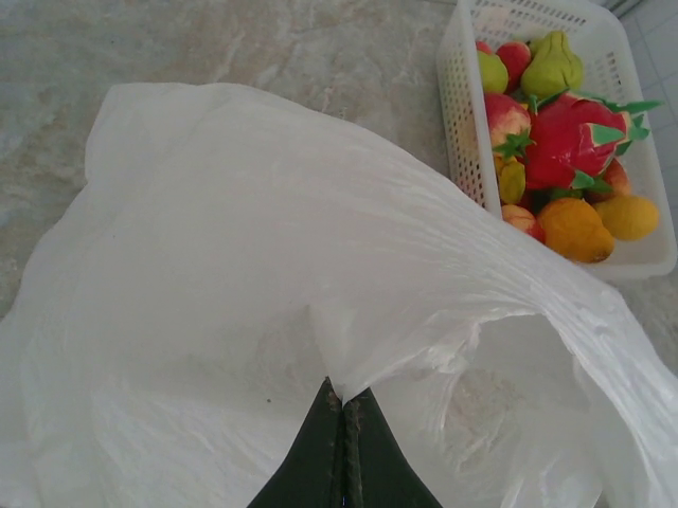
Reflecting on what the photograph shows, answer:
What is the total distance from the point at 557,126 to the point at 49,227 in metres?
0.478

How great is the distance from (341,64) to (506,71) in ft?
0.636

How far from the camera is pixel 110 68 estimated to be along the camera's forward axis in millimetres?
387

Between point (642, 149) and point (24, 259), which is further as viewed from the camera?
point (642, 149)

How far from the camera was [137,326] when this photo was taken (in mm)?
252

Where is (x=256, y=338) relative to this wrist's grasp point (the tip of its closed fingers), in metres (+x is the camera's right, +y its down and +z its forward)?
(-0.050, 0.016, 0.152)

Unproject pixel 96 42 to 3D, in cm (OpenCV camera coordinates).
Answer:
(-22.8, -20.1, 38.8)

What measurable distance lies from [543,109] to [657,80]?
1.457 feet

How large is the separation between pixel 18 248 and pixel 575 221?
0.505 meters

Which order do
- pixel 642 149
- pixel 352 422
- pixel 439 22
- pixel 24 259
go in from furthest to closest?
pixel 439 22, pixel 642 149, pixel 24 259, pixel 352 422

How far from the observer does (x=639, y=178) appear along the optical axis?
1.589 ft

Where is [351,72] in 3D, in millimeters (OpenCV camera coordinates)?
(16, -217, 488)

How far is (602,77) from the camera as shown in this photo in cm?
52.7

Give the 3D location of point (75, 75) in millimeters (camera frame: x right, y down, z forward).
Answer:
(-239, -165, 374)

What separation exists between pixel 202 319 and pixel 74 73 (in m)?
0.286

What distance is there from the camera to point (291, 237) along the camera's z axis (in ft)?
0.804

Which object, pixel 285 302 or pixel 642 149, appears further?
pixel 642 149

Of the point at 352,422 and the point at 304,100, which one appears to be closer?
the point at 352,422

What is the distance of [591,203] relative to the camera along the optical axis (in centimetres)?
47.4

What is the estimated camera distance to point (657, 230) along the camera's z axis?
469 millimetres

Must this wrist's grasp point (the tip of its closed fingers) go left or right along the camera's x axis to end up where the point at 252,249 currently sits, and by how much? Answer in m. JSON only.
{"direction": "left", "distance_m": 0.052}

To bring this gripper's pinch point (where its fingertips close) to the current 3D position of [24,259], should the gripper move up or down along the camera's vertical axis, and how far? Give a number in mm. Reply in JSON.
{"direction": "up", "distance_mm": 30}

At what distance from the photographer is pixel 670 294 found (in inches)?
24.17

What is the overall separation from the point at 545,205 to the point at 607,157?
7.4 cm

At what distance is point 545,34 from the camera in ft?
1.766

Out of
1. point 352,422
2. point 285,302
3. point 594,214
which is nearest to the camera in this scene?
point 352,422

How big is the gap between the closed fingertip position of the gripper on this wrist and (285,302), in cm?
15.3
